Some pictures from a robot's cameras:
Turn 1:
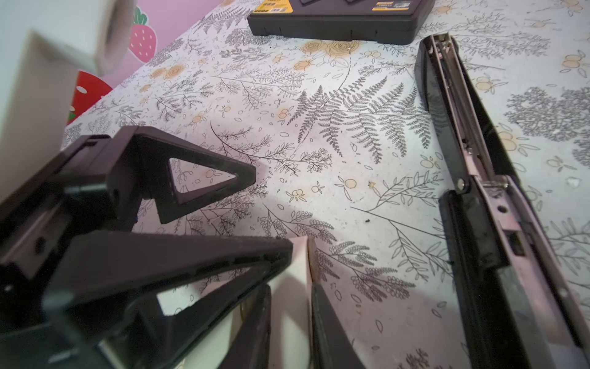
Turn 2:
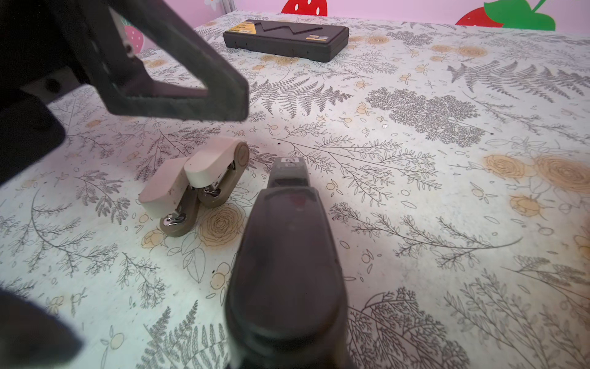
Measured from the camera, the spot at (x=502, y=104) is 23 centimetres away.
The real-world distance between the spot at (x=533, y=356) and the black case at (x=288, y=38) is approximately 43 centimetres.
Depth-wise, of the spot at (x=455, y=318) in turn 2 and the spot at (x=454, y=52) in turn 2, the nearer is the spot at (x=455, y=318) in turn 2.
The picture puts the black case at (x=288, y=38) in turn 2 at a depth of 37 centimetres.
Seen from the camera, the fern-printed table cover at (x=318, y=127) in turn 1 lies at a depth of 20 centimetres.
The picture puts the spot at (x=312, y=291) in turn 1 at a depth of 9 centimetres.
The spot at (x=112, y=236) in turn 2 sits 18 centimetres from the camera.
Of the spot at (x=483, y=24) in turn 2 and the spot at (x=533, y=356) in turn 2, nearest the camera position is the spot at (x=533, y=356) in turn 2.
